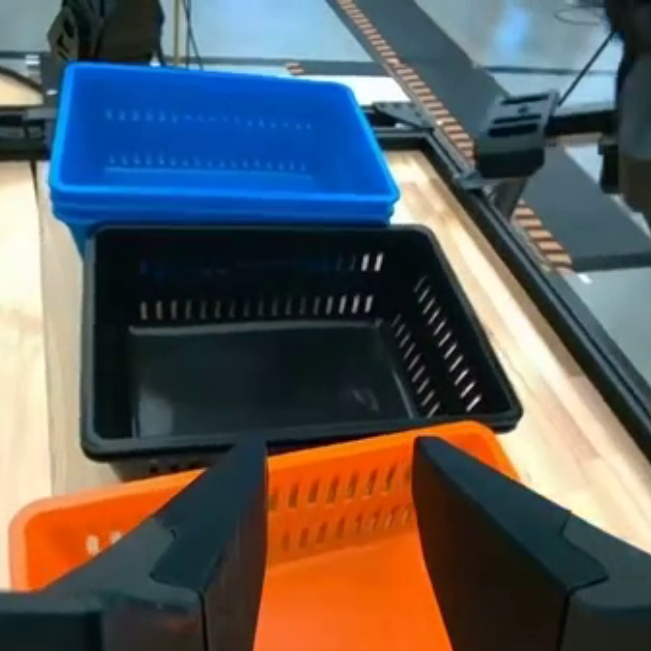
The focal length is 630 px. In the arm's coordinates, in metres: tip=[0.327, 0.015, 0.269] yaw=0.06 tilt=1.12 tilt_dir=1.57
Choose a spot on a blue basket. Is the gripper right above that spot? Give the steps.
Blue basket: at (188, 145)
Spot straight below the gripper: below the image
Gap right in the image ≈ -0.058 m
Gap up in the image ≈ 0.280 m
Image right, in the arm's axes = (cos(yaw), sin(yaw)) = (cos(0.06), sin(0.06)) = (0.998, 0.060)
Image up, in the arm's axes = (-sin(yaw), cos(yaw)) = (-0.060, 0.998)
Move = gap right * image right + gap up * image up = -0.058 * (0.998, 0.060) + 0.280 * (-0.060, 0.998) = (-0.075, 0.276) m
Goal = tip + move = (0.327, 0.015) + (-0.075, 0.276) = (0.252, 0.291) m
Distance to move = sqrt((-0.075)^2 + 0.276^2) = 0.286 m
Lined up (within 0.02 m)? 0.286 >= 0.02, so no
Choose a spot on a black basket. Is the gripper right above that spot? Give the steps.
Black basket: at (283, 335)
Spot straight below the gripper: below the image
Gap right in the image ≈ 0.004 m
Gap up in the image ≈ 0.164 m
Image right, in the arm's axes = (cos(yaw), sin(yaw)) = (cos(0.06), sin(0.06)) = (0.998, 0.060)
Image up, in the arm's axes = (-sin(yaw), cos(yaw)) = (-0.060, 0.998)
Move = gap right * image right + gap up * image up = 0.004 * (0.998, 0.060) + 0.164 * (-0.060, 0.998) = (-0.006, 0.164) m
Goal = tip + move = (0.327, 0.015) + (-0.006, 0.164) = (0.321, 0.179) m
Distance to move = sqrt((-0.006)^2 + 0.164^2) = 0.164 m
Lined up (within 0.02 m)? 0.164 >= 0.02, so no
